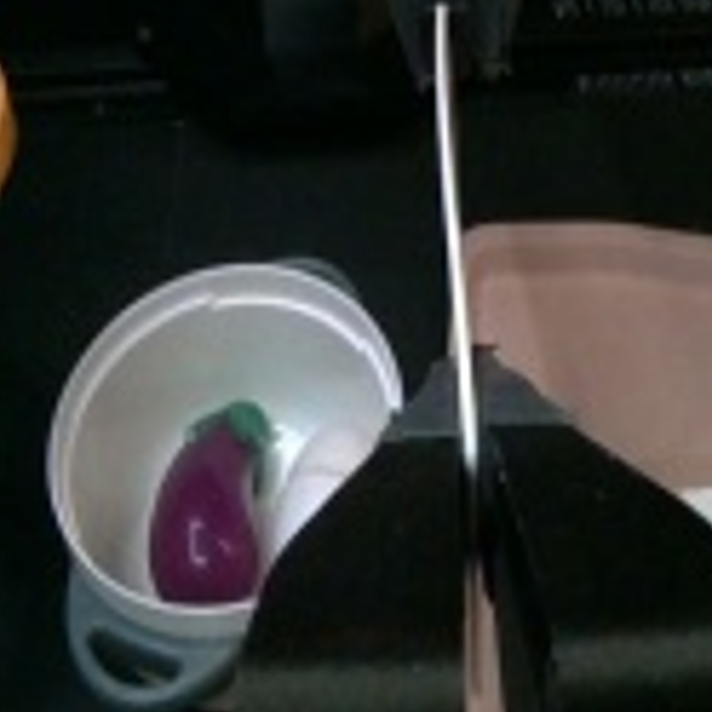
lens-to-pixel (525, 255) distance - 41 cm
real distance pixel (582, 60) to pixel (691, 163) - 9 cm
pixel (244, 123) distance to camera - 47 cm
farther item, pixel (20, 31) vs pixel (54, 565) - pixel (20, 31)
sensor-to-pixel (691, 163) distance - 45 cm
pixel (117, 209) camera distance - 45 cm
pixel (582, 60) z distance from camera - 50 cm
